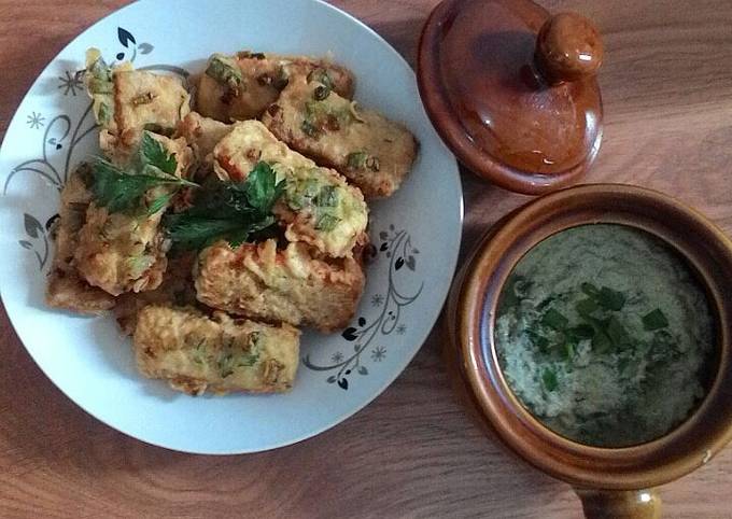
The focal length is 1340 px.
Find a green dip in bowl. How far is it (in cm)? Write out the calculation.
Pixel: (606, 336)
Edge pixels: (539, 243), (671, 429)
Apparent span = √((671 − 539)² + (429 − 243)²) = 228 px
Real span ≈ 10.6 cm
Distance = focal length × real span ÷ apparent span = 1340 × 10.6 ÷ 228 = 62.3 cm
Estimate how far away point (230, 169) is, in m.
0.63
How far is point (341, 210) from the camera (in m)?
0.64
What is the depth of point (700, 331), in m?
0.63
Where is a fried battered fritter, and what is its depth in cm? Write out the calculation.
Pixel: (280, 283)
Edge pixels: (196, 272), (360, 296)
Apparent span = √((360 − 196)² + (296 − 272)²) = 166 px
Real span ≈ 7.9 cm
Distance = focal length × real span ÷ apparent span = 1340 × 7.9 ÷ 166 = 63.8 cm
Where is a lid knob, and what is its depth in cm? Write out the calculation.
Pixel: (568, 48)
Edge pixels: (555, 83), (579, 15)
Apparent span = √((579 − 555)² + (83 − 15)²) = 72 px
Real span ≈ 3.1 cm
Distance = focal length × real span ÷ apparent span = 1340 × 3.1 ÷ 72 = 57.7 cm
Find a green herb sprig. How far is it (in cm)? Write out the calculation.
Pixel: (227, 211)
Edge pixels: (170, 238), (284, 183)
Apparent span = √((284 − 170)² + (238 − 183)²) = 127 px
Real span ≈ 5.9 cm
Distance = focal length × real span ÷ apparent span = 1340 × 5.9 ÷ 127 = 62.3 cm
